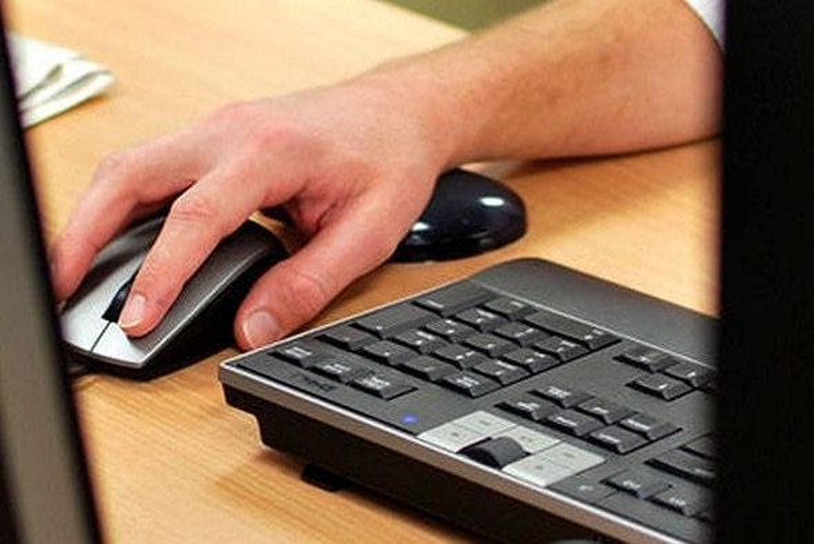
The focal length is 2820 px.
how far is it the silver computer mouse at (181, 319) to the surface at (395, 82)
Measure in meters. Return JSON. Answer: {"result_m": 0.198}
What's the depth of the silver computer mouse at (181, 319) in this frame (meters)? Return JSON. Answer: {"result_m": 1.054}
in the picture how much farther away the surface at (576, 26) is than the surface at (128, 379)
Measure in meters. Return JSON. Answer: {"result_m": 0.235}
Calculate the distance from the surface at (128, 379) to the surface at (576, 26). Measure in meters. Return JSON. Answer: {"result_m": 0.334}
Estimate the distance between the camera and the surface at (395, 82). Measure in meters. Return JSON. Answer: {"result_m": 1.206}
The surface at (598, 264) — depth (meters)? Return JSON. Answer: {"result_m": 1.136}
